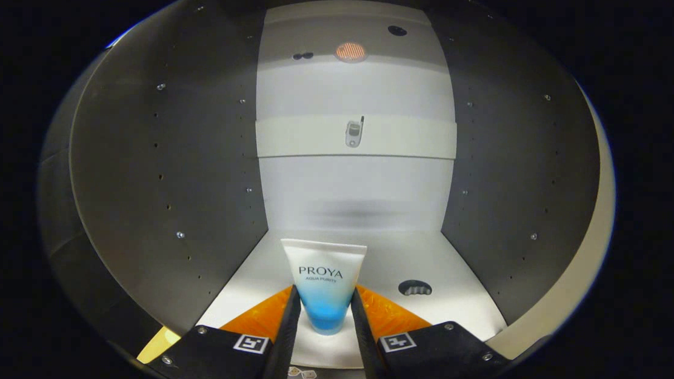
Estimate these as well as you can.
* **the spot at pixel [334, 216] depth estimate:** 39 centimetres
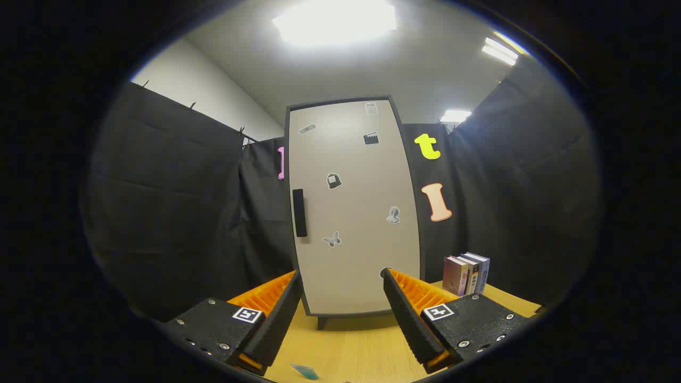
* **the black vertical handle at pixel [299, 212] depth estimate:** 46 centimetres
